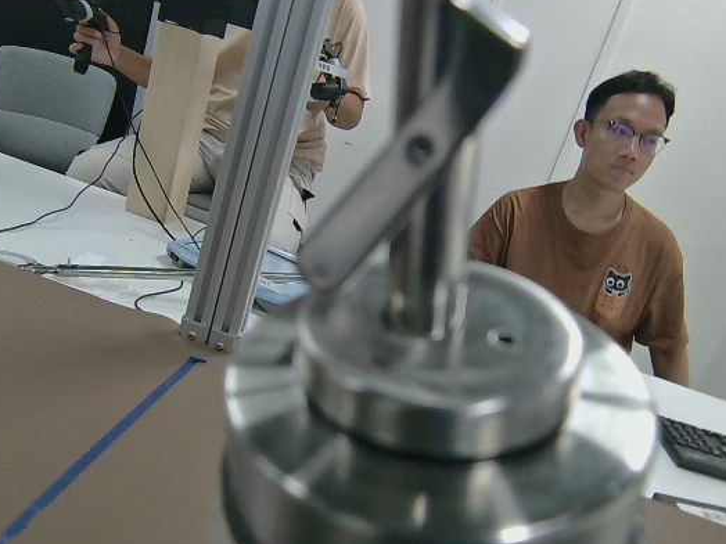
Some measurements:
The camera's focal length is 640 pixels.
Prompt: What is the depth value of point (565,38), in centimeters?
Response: 229.2 cm

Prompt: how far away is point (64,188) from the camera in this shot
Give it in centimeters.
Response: 135.9 cm

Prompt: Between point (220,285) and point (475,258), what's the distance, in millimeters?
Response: 1036 mm

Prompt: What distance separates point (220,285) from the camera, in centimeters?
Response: 65.3 cm

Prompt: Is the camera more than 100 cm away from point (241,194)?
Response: Nope

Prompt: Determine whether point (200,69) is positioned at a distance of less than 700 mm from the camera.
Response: Nope

